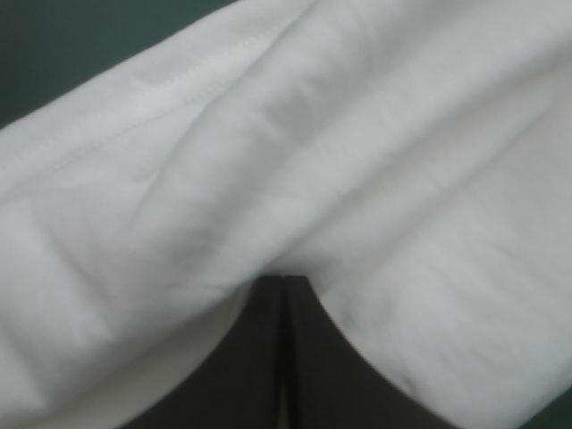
**Could you estimate how far the point at x=111, y=248 is from the camera?
A) 11 cm B) 23 cm**
A)

**Measure how far the point at x=215, y=130 and the point at x=111, y=248 are from each other.
A) 4 cm B) 2 cm**
A)

**how far is the point at x=467, y=128 from the point at x=294, y=349 in real life
A) 4 cm B) 8 cm C) 6 cm D) 12 cm**
B)

